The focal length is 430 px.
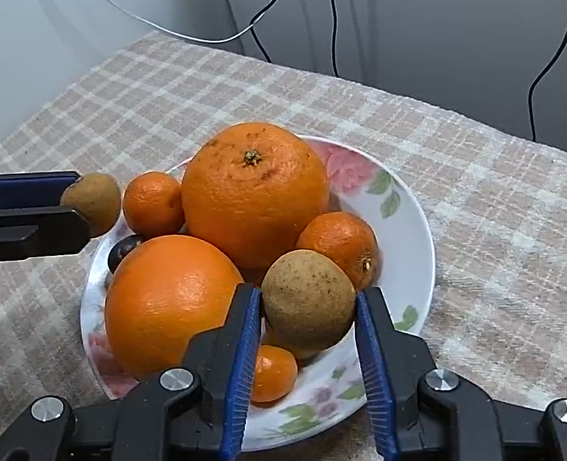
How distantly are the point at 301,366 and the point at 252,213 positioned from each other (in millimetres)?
73

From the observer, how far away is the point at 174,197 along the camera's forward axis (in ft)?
0.731

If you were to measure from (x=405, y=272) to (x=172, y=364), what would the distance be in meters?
0.107

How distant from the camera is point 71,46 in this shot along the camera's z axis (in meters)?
0.453

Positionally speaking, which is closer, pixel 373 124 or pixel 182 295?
pixel 182 295

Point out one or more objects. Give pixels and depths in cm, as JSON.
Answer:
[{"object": "floral white plate", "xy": [412, 231], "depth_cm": 19.5}]

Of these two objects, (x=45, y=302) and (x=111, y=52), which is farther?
(x=111, y=52)

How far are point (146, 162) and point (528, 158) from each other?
11.01 inches

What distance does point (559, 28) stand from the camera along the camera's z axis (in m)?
0.297

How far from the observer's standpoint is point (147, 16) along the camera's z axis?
0.511 metres

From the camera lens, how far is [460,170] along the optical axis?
0.819ft

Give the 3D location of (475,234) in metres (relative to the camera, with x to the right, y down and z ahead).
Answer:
(0.105, 0.004, 0.220)

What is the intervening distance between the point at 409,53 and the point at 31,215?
1.429 feet

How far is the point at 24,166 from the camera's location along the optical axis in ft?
1.222

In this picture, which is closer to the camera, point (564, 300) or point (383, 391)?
point (383, 391)

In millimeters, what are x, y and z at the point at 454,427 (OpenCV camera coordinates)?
(31, 37, 68)

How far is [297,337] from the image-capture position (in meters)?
0.115

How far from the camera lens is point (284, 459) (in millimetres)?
169
